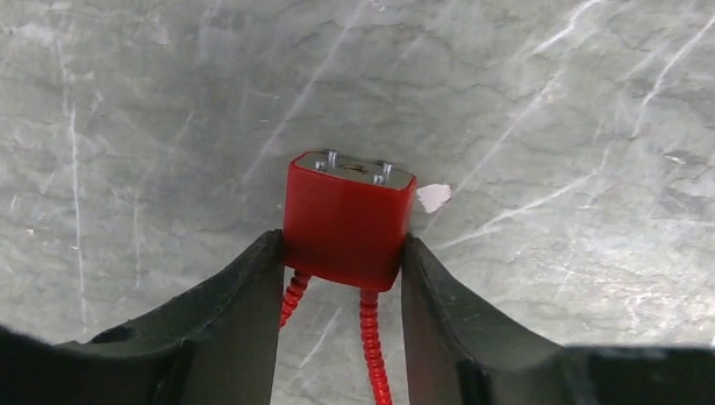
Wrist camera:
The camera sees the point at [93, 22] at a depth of 148mm.
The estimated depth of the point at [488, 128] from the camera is 135mm.
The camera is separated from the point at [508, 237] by 145mm.
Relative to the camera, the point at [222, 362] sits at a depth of 86mm.
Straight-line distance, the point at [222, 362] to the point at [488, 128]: 90mm.
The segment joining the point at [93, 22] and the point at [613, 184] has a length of 156mm.
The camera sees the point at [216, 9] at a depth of 139mm.
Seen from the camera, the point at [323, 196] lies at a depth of 132mm.
